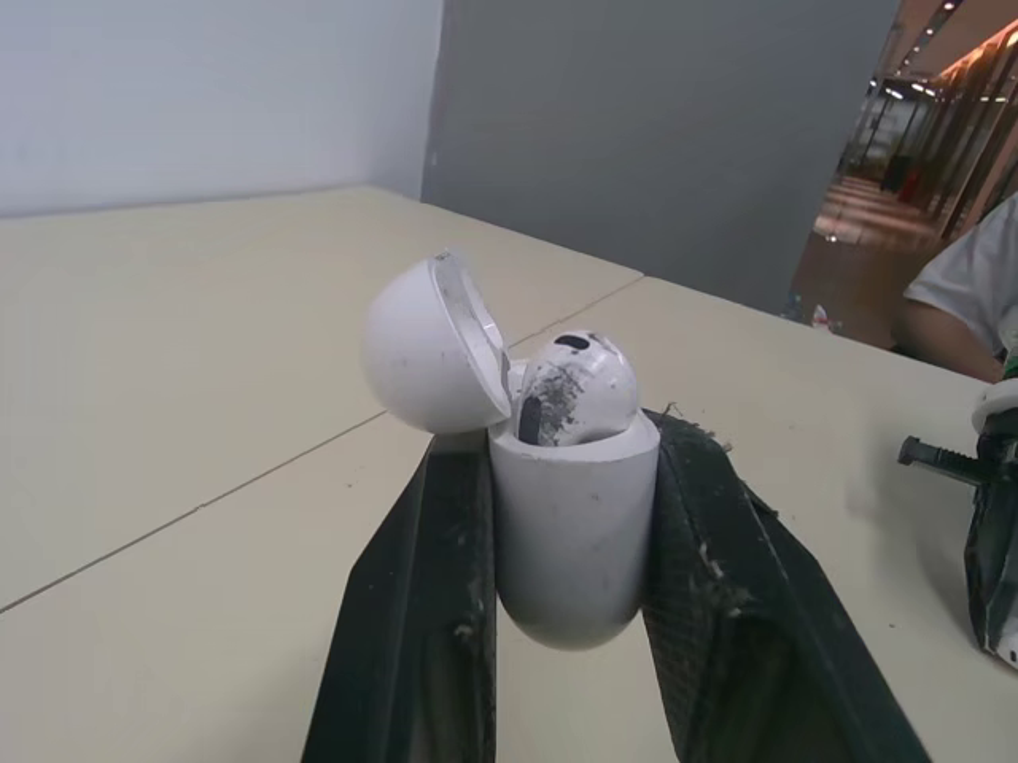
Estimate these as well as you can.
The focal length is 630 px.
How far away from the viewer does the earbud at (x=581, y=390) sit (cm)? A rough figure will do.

7 centimeters

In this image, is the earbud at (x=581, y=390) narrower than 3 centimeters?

Yes

